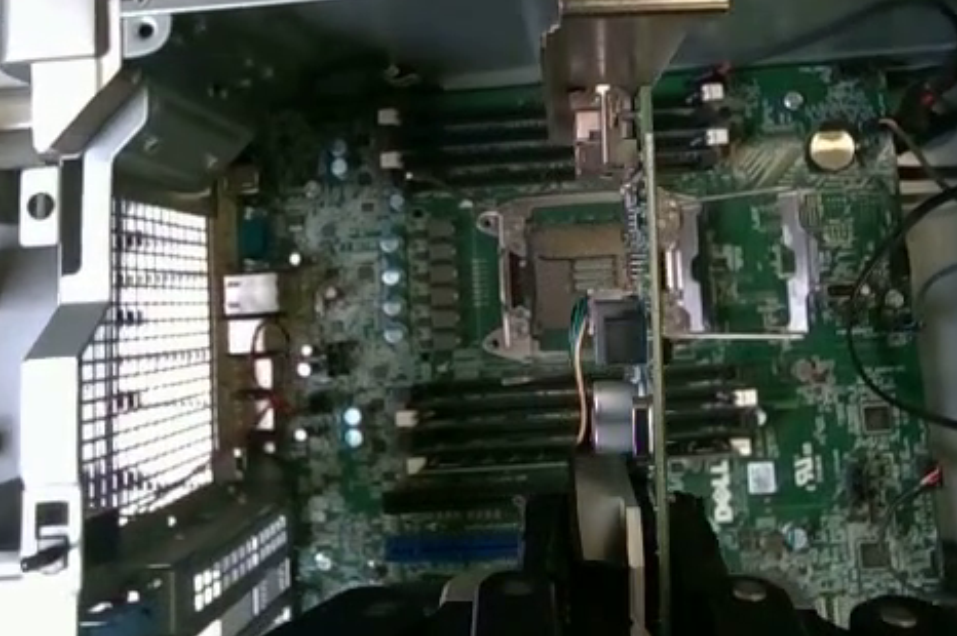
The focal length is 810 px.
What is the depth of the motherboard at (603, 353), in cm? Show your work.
Actual size ≈ 28.9 cm
Endpoints: (279, 369), (912, 339)
Size in the image = √((912 - 279)² + (369 - 339)²) = 634 px
Depth = focal length · actual size / size in the image = 810 · 28.9 / 634 = 36.9 cm
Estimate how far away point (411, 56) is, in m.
0.34
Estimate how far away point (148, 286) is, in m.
0.29
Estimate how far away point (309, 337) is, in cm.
37.6
